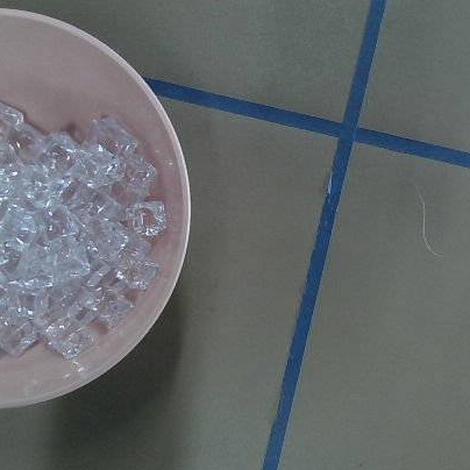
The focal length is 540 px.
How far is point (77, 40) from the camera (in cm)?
27.3
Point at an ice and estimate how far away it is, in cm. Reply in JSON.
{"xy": [22, 244], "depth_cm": 31.5}
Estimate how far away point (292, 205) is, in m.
0.368
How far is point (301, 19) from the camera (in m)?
0.367
